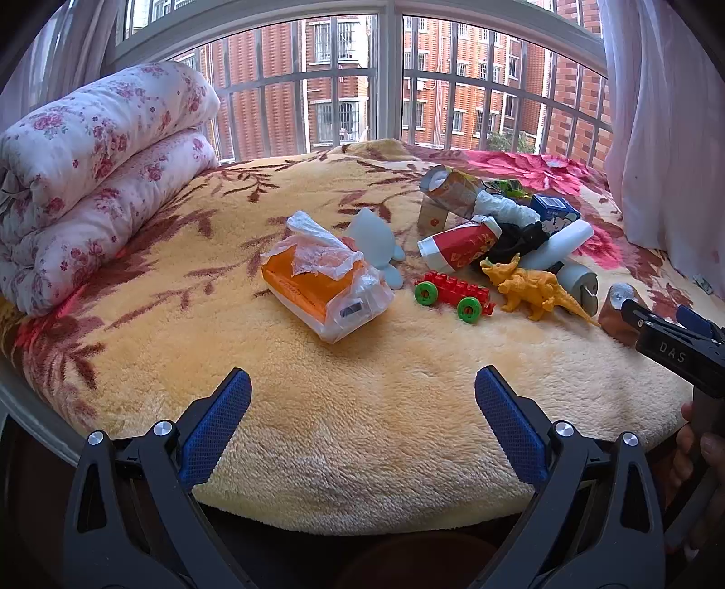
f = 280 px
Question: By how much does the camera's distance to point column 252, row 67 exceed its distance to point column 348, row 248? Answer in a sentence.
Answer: Subtracting the depth of point column 348, row 248 from that of point column 252, row 67 gives 35.0 cm.

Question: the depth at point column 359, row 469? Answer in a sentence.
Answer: The depth of point column 359, row 469 is 12.6 cm.

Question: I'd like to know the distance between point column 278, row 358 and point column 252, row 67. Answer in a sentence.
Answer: In the real scene, point column 278, row 358 and point column 252, row 67 are separated by 84.2 cm, point to point.

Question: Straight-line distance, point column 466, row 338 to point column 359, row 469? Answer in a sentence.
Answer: As the crow flies, point column 466, row 338 to point column 359, row 469 is 11.9 cm.

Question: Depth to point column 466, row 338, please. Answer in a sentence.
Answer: Looking through the camera, point column 466, row 338 is about 19.3 cm away.

